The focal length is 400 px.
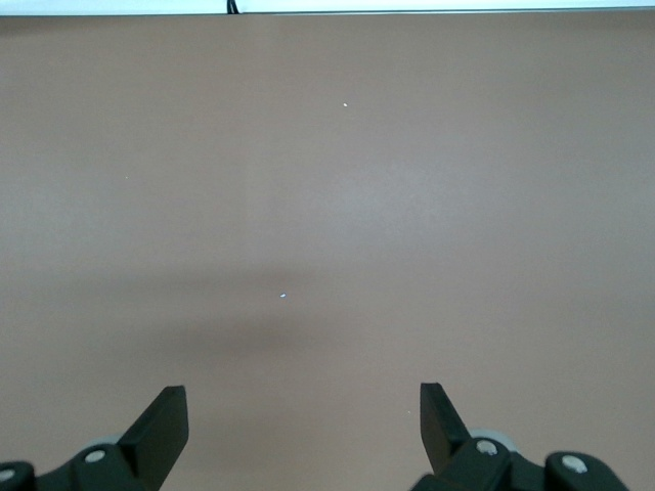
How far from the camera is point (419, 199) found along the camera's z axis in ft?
1.928

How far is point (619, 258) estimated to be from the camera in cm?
59.4

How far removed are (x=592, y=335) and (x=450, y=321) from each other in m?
0.219

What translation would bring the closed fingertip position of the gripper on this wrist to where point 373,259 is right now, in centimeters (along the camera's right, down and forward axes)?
(7.5, -4.2, 42.8)

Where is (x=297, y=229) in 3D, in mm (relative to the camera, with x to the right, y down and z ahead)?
(-49, -26, 589)

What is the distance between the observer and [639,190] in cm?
58.8

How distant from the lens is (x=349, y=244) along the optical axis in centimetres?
59.0

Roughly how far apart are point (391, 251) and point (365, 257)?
0.039 metres

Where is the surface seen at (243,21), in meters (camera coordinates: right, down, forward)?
(-0.127, -0.330, 0.575)

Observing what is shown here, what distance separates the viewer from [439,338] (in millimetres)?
597

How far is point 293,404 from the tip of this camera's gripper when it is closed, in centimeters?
47.4

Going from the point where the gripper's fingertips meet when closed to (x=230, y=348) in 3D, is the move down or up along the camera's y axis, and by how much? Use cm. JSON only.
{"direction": "down", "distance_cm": 9.3}

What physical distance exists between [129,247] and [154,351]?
0.529 ft

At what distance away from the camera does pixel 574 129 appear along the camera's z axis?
22.98 inches

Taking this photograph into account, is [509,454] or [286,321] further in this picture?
[286,321]

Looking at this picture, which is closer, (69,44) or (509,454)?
(509,454)

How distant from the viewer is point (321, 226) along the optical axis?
1.931 ft

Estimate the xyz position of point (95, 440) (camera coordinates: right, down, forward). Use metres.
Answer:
(-0.357, 0.295, 0.598)

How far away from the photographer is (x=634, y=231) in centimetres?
59.2

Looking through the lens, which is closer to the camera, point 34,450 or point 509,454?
point 509,454

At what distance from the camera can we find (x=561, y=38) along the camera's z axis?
1.903 ft

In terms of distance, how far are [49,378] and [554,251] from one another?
30.96 inches

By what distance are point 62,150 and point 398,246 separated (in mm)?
517

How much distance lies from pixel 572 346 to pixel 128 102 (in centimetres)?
76.0

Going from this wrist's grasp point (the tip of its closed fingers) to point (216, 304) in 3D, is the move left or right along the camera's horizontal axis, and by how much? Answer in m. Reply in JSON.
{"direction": "left", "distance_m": 0.159}
